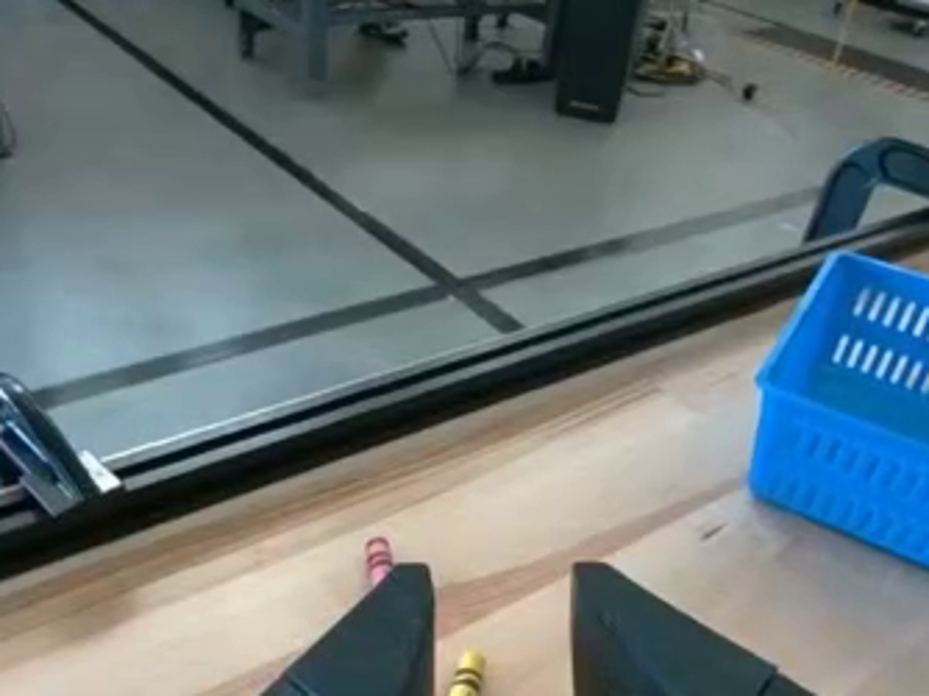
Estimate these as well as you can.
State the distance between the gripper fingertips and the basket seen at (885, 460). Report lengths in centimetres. 26cm
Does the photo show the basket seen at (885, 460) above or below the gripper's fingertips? above
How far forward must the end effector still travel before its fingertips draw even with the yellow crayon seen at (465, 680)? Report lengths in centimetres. 14cm
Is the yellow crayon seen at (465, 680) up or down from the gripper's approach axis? down
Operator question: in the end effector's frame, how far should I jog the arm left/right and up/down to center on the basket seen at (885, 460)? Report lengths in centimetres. 15cm right, then 6cm down
